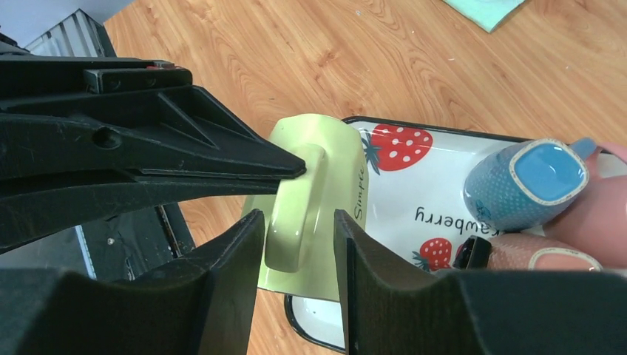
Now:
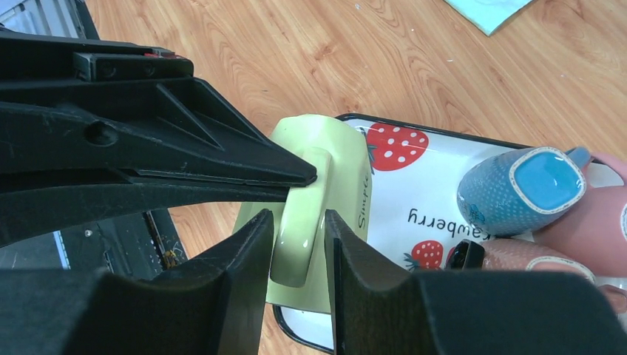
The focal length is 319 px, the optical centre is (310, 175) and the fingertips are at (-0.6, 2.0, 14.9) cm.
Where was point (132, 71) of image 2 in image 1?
[135, 82]
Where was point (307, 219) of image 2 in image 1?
[297, 208]
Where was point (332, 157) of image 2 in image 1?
[325, 152]
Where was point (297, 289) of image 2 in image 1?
[292, 274]
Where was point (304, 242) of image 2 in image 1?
[296, 231]
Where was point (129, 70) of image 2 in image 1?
[132, 82]
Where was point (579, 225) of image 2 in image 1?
[586, 216]
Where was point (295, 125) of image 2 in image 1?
[291, 124]
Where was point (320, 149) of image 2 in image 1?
[314, 145]
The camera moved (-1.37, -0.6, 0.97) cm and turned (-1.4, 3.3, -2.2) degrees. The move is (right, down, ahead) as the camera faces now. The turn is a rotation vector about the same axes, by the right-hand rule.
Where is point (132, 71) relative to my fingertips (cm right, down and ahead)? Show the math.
In image 1: (135, 82)
Lens distortion: small
With the camera's turn undone = (135, 82) rotated by (1.4, -3.3, 2.2) degrees = (113, 63)
Parallax in x = 113 − 132 = -19 px
Pixels from centre = 113 − 310 = -197 px
Depth = (focal length × move right − pixels from centre × move ahead) ÷ parallax = (319 × (-1.37) − (-197) × 0.97) ÷ (-19) = (-437.03 − (-191.09)) ÷ (-19) = -245.94 ÷ (-19) = 12.9 cm
Right of the camera = (x − centre x) × depth ÷ focal length = (132 − 310) × 12.9 ÷ 319 = -7.2 cm
Down from the camera = (y − centre y) × depth ÷ focal length = (71 − 175) × 12.9 ÷ 319 = -4.2 cm
Offset = (right, down, depth) − fingertips = (-7.2, -4.2, 12.9) − (-0.6, 2.0, 14.9) = (-6.6, -6.2, -2.0) cm
Between the fingers? no
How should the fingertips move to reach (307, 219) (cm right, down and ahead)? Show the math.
In image 1: (297, 208)
Lens distortion: small
With the camera's turn undone = (297, 208) rotated by (1.4, -3.3, 2.2) degrees = (277, 199)
Parallax in x = 277 − 307 = -30 px
Pixels from centre = 277 − 310 = -33 px
Depth = (focal length × move right − pixels from centre × move ahead) ÷ parallax = (319 × (-1.37) − (-33) × 0.97) ÷ (-30) = (-437.03 − (-32.01)) ÷ (-30) = -405.02 ÷ (-30) = 13.5 cm
Right of the camera = (x − centre x) × depth ÷ focal length = (307 − 310) × 13.5 ÷ 319 = -0.1 cm
Down from the camera = (y − centre y) × depth ÷ focal length = (219 − 175) × 13.5 ÷ 319 = 1.9 cm
Offset = (right, down, depth) − fingertips = (-0.1, 1.9, 13.5) − (-0.6, 2.0, 14.9) = (0.5, -0.1, -1.4) cm
Between the fingers? maybe
